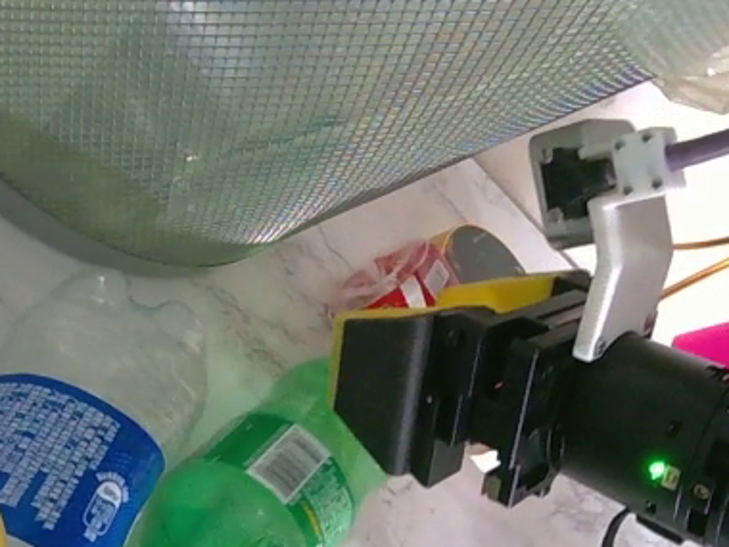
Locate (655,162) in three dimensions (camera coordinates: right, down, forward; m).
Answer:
(0.086, -0.033, 0.220)

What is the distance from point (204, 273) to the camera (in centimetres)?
33.3

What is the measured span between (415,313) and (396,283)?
0.391ft

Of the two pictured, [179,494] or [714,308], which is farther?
[714,308]

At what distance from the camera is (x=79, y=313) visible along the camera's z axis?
242 mm

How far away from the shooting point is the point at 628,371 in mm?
239

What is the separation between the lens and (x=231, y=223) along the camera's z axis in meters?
0.27

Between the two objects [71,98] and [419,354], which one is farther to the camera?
[419,354]

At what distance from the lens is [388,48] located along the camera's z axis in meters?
0.19

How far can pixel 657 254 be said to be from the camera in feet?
0.80

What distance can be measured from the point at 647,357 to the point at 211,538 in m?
0.15

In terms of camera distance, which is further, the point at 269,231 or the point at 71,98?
the point at 269,231

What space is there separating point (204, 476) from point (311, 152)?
109mm

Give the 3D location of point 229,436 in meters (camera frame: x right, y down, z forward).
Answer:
(-0.047, 0.057, 0.260)

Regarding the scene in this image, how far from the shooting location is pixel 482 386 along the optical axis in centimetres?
23.9

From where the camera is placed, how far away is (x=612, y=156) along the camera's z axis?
22.9 cm

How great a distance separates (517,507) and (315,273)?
0.681 feet
